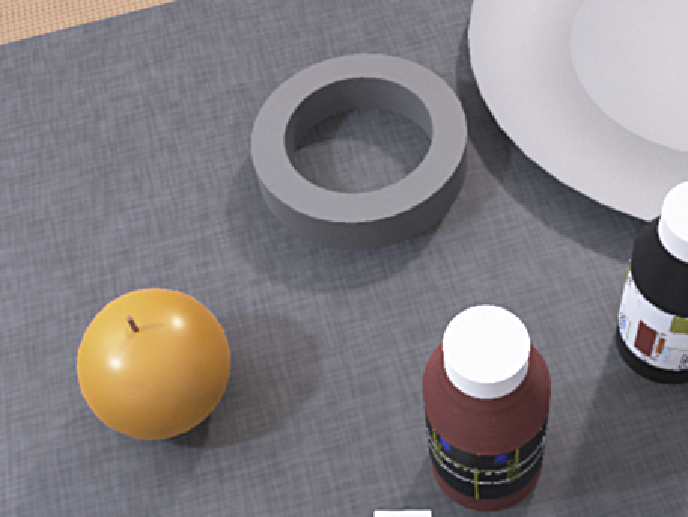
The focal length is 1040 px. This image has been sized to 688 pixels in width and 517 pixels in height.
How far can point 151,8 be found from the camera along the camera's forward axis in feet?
2.054

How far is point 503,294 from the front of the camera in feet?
1.612

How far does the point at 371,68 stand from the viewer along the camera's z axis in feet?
1.795

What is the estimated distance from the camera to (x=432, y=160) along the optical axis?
0.509 metres

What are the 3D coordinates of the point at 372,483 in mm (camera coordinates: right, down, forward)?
(12, 96, 449)

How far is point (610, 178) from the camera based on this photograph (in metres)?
0.505

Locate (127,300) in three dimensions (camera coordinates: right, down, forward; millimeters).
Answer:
(-92, 18, 447)

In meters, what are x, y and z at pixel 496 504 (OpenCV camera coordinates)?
(0.063, 0.101, 0.428)

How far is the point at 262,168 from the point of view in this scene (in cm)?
51.9

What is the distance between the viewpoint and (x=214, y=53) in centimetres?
60.0

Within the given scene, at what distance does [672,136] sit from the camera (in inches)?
20.69

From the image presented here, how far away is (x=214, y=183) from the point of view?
548mm
